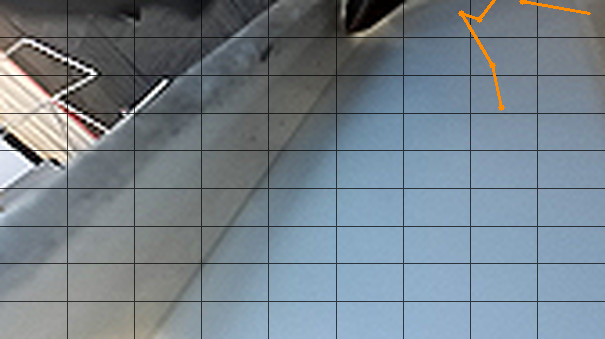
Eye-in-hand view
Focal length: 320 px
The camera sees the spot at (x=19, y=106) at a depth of 2.5 meters.
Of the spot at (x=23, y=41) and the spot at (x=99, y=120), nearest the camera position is the spot at (x=23, y=41).
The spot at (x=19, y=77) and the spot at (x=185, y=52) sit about 1.6 meters from each other.
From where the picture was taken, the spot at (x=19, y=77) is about 2.2 meters away.
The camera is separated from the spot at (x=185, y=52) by 1.5 meters.
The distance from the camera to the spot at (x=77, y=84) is 2.0 meters.
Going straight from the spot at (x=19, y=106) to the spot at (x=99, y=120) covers 0.9 meters.
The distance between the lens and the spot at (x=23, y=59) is 2.1 meters.
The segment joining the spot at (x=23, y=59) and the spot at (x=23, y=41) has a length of 0.2 meters.
